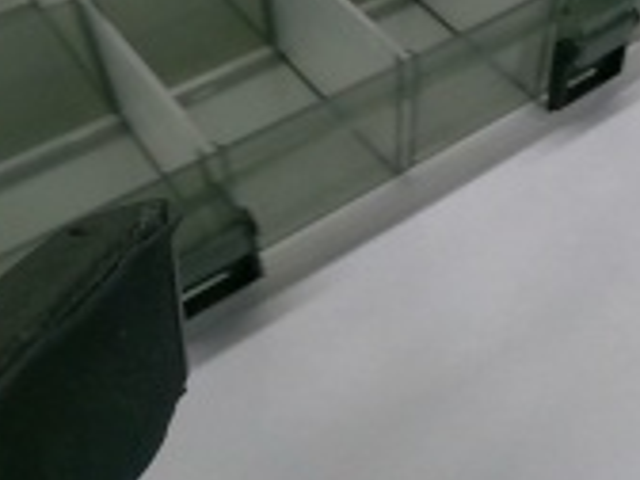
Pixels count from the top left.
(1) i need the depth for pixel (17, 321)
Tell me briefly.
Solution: About 7.3cm from the camera.
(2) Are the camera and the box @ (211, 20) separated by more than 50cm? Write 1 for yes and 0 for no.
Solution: 0
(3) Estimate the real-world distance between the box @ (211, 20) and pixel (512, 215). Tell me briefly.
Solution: Straight line: 9.6cm.
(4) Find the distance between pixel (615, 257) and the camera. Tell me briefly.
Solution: The depth is 19.6cm.
